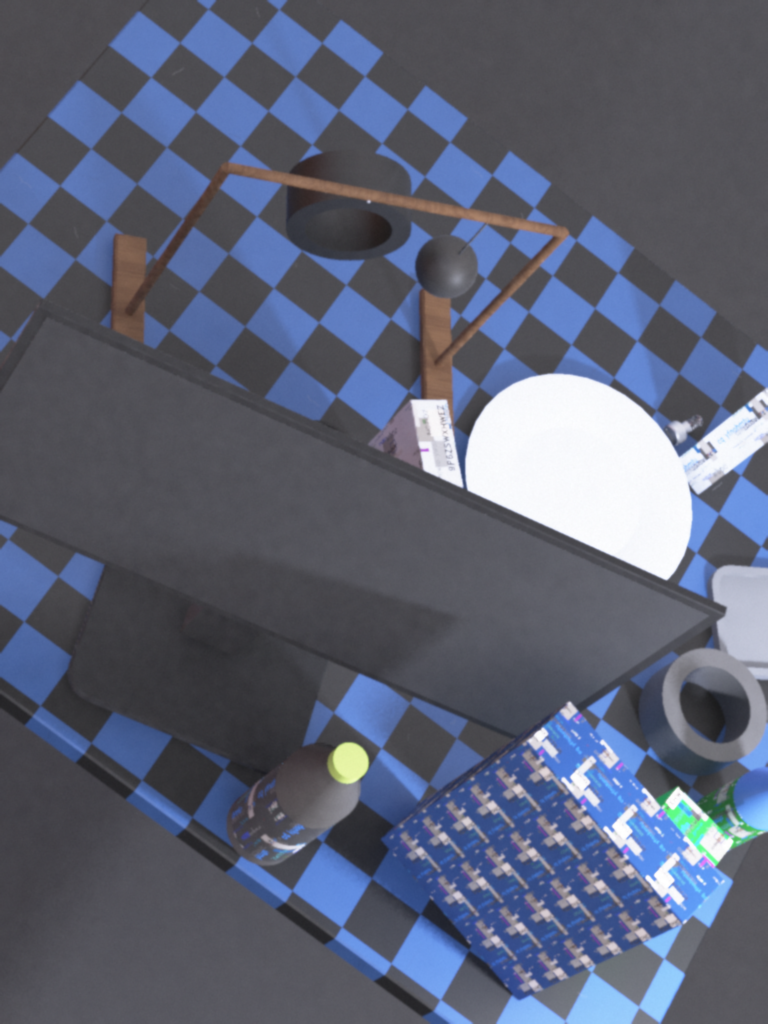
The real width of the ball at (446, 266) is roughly 0.2 feet.
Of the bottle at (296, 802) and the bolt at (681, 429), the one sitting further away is the bolt.
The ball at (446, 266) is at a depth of 7.3 feet.
